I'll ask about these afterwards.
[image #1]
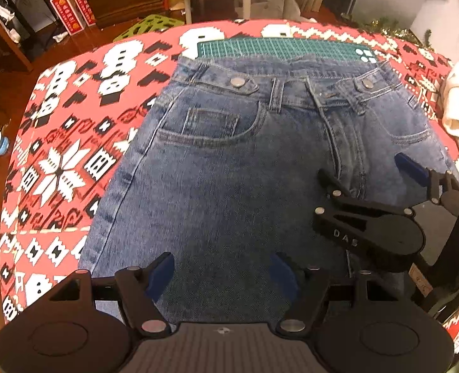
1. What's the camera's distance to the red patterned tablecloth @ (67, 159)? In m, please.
The camera is 0.251 m from the red patterned tablecloth @ (67, 159).
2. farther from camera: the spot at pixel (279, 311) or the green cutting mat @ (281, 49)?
It's the green cutting mat @ (281, 49).
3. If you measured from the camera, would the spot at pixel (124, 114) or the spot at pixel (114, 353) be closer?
The spot at pixel (114, 353).
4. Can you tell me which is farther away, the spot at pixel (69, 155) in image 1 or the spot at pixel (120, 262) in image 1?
The more distant is the spot at pixel (69, 155) in image 1.
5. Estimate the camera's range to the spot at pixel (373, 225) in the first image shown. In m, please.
It's roughly 0.143 m from the lens.
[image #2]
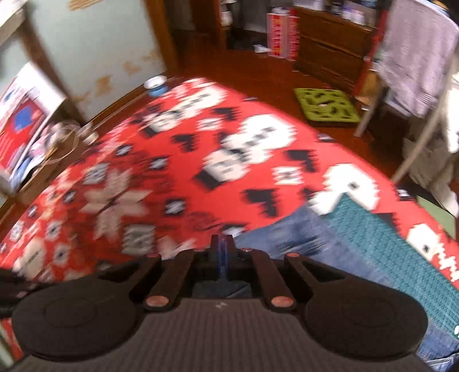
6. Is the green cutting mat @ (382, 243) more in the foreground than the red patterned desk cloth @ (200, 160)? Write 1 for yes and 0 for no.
1
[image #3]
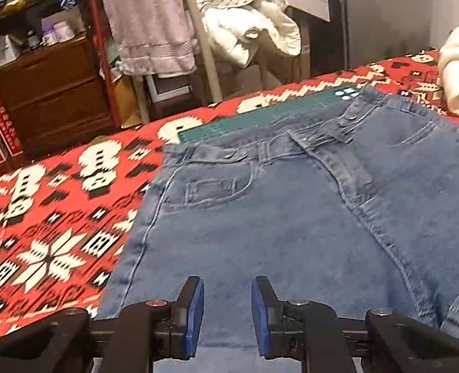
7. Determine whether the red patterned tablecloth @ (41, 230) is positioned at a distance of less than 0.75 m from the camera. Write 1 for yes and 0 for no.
1
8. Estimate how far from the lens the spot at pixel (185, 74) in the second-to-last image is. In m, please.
Somewhere near 1.401 m.
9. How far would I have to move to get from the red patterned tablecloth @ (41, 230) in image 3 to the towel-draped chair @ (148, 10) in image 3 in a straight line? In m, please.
~0.768 m
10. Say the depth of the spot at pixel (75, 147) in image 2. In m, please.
I'd estimate 0.958 m.
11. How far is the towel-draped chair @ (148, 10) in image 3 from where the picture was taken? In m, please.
0.978 m, roughly.
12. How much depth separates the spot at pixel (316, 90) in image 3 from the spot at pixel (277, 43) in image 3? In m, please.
Roughly 0.507 m.
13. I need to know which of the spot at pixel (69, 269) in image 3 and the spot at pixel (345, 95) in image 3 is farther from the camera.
The more distant is the spot at pixel (345, 95) in image 3.
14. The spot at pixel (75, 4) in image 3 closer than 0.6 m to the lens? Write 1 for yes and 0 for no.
0
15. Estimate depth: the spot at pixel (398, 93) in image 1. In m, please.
The depth is 0.263 m.
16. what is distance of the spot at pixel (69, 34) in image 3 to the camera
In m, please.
1.454 m, roughly.
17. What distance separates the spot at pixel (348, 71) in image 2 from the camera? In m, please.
0.978 m from the camera.
